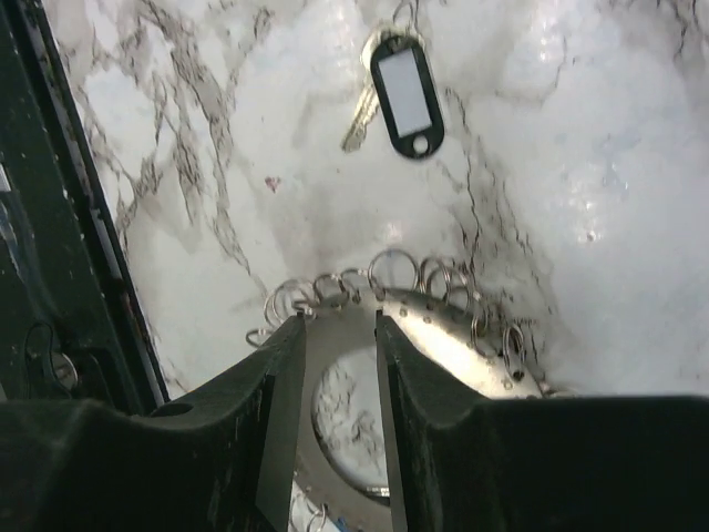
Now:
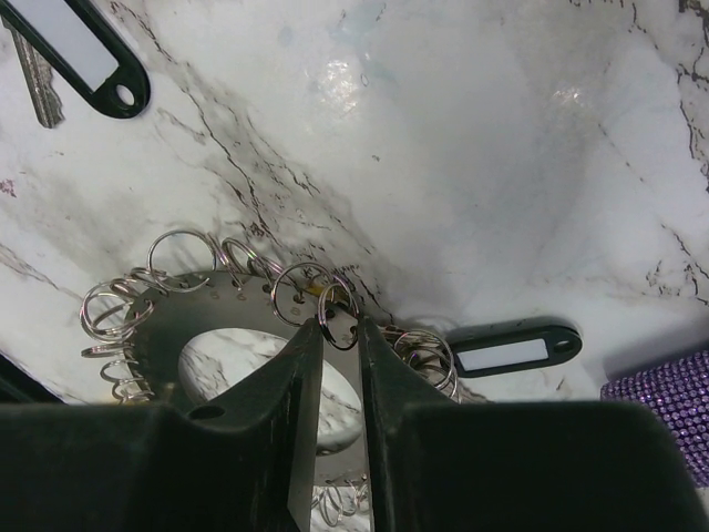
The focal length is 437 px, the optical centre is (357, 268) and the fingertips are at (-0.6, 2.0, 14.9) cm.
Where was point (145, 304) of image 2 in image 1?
[333, 305]
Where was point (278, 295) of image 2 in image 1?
[461, 326]
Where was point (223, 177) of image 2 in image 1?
[458, 221]
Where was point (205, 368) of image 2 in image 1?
[336, 387]
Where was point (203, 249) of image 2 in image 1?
[407, 273]
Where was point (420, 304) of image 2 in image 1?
[576, 370]
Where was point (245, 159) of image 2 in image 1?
[485, 212]
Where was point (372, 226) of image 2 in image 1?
[563, 291]
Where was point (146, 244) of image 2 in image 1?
[359, 256]
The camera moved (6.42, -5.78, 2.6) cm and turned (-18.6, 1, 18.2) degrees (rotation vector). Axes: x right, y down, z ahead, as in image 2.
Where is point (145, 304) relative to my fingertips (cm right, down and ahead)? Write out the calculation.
Same point in image 1: (333, 305)
Lens distortion: small
Corrected for the turn = (333, 305) rotated by (18.6, -1, -18.2) degrees = (315, 171)
Shift in x = 315 − 145 = 170 px
Pixels from centre = 315 − 357 = -42 px
Depth = (focal length × move right − pixels from centre × move ahead) / shift = (437 × 6.42 − (-42) × 2.6) / 170 = (2805.54 − (-109.2)) / 170 = 2914.74 / 170 = 17.1 cm
Right of the camera = (x − centre x) × depth / focal length = (145 − 357) × 17.1 / 437 = -8.3 cm
Down from the camera = (y − centre y) × depth / focal length = (304 − 268) × 17.1 / 437 = 1.4 cm
Offset = (right, down, depth) − fingertips = (-8.3, 1.4, 17.1) − (-0.6, 2.0, 14.9) = (-7.7, -0.6, 2.2) cm
Is that point where the fingertips would close? no
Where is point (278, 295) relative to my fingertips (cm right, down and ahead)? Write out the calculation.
Same point in image 1: (461, 326)
Lens distortion: small
Corrected for the turn = (461, 326) rotated by (18.6, -1, -18.2) degrees = (446, 150)
Shift in x = 446 − 278 = 168 px
Pixels from centre = 446 − 357 = 89 px
Depth = (focal length × move right − pixels from centre × move ahead) / shift = (437 × 6.42 − 89 × 2.6) / 168 = (2805.54 − 231.4) / 168 = 2574.14 / 168 = 15.3 cm
Right of the camera = (x − centre x) × depth / focal length = (278 − 357) × 15.3 / 437 = -2.8 cm
Down from the camera = (y − centre y) × depth / focal length = (295 − 268) × 15.3 / 437 = 0.9 cm
Offset = (right, down, depth) − fingertips = (-2.8, 0.9, 15.3) − (-0.6, 2.0, 14.9) = (-2.2, -1.1, 0.4) cm
Is that point where the fingertips would close? maybe
